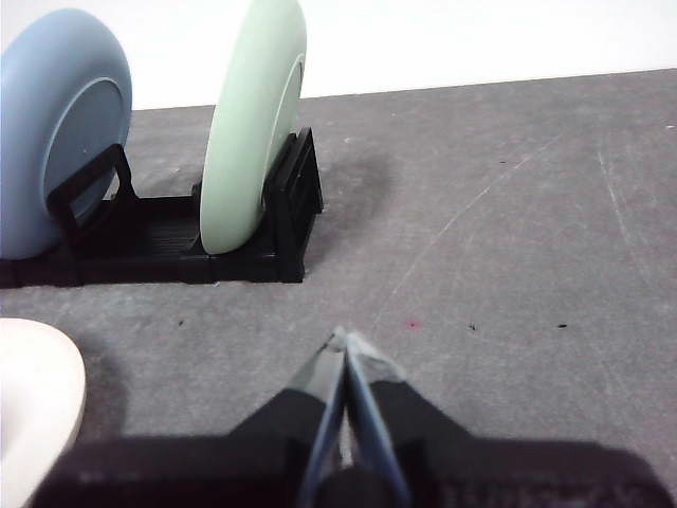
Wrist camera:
1. Tell me the distance from the viewpoint to the surface at column 196, row 287. Round it.
37 cm
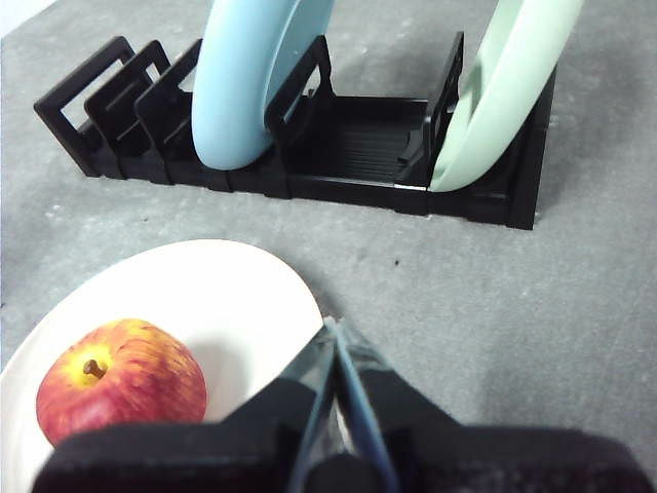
2. Tell me the distance from the viewpoint to the surface at column 482, row 129. Round it.
21 cm
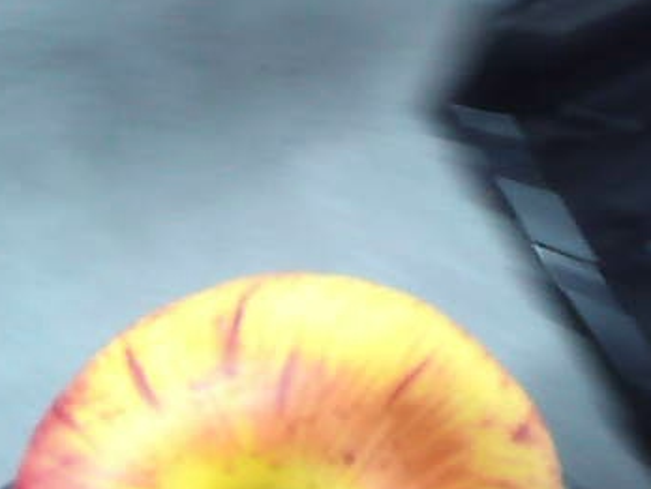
3. Tell me the distance from the viewpoint to the surface at column 19, row 141. Round it.
32 cm
